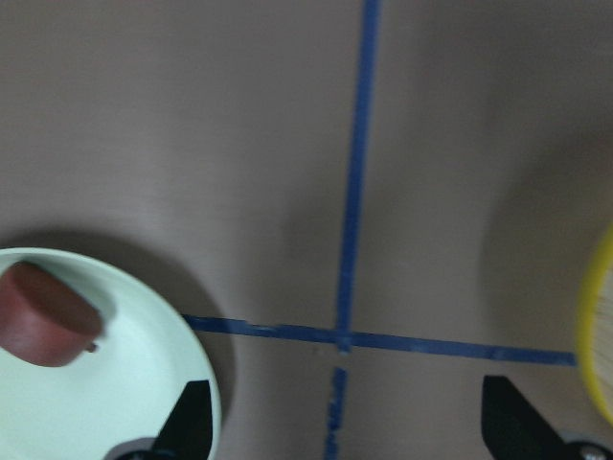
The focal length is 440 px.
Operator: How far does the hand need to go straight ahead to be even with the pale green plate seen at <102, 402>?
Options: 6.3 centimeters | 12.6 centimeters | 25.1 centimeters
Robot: 12.6 centimeters
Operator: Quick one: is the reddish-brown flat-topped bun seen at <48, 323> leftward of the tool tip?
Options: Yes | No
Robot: Yes
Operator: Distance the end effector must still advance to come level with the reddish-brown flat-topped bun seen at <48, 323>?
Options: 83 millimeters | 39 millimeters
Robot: 83 millimeters
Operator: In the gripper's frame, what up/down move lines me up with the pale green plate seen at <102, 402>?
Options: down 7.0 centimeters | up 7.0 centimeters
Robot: down 7.0 centimeters
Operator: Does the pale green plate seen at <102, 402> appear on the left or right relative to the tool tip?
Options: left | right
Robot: left
